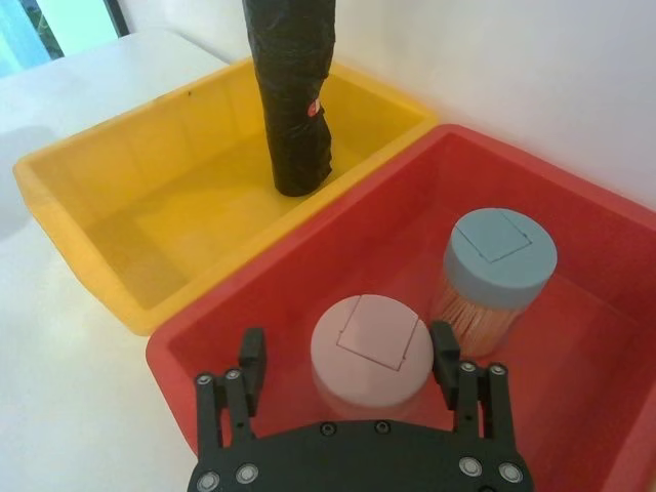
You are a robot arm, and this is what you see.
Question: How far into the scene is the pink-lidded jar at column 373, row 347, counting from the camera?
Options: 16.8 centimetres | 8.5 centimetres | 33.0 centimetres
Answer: 16.8 centimetres

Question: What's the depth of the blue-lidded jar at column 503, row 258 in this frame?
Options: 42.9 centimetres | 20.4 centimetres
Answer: 20.4 centimetres

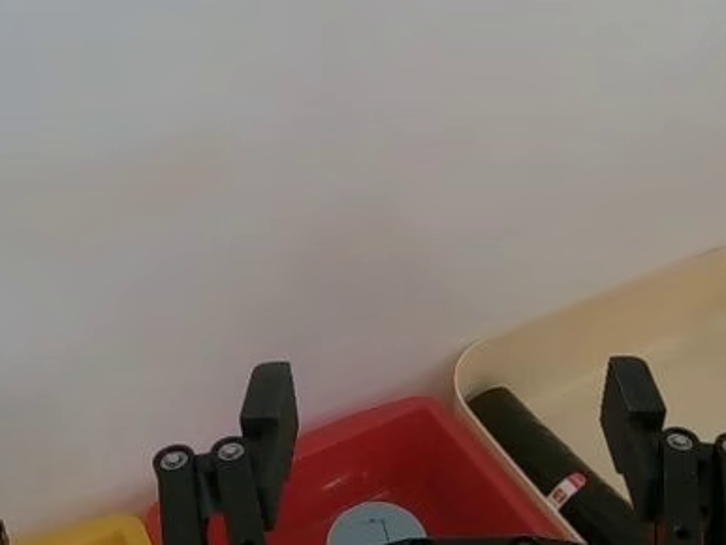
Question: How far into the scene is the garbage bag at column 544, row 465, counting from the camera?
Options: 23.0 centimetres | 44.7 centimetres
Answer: 44.7 centimetres

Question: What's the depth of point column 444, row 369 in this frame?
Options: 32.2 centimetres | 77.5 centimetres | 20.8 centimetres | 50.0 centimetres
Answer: 50.0 centimetres

